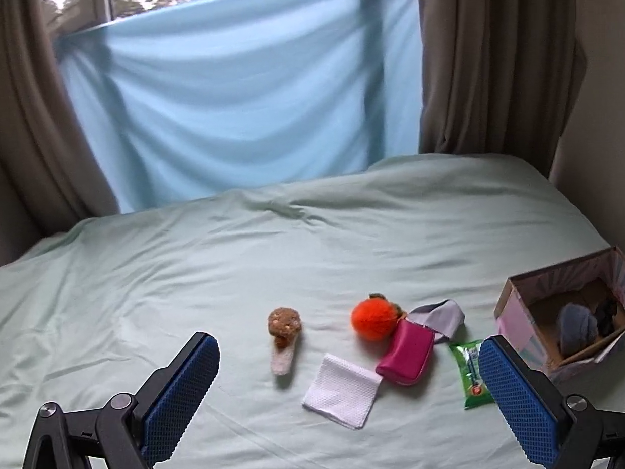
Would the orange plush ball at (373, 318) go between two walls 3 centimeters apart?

No.

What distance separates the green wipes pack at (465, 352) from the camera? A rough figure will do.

Looking through the camera, the green wipes pack at (465, 352) is about 46 centimeters away.

